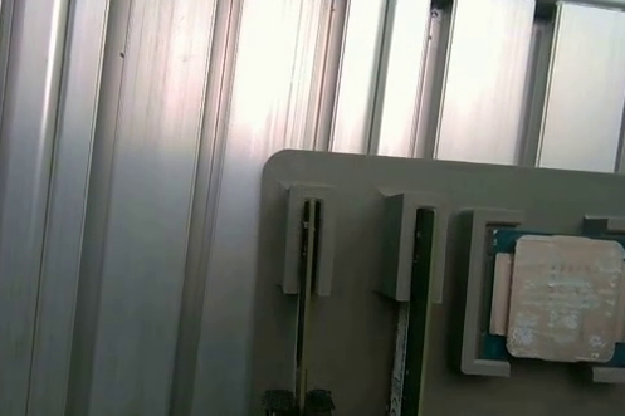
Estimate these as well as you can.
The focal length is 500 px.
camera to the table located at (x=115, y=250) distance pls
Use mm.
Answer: 187 mm
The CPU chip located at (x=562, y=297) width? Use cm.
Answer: 4.0 cm
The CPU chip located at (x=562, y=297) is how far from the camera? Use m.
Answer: 0.166 m
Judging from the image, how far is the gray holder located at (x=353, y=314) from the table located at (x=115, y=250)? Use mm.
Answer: 92 mm
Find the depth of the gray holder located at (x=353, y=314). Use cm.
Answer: 17.7 cm
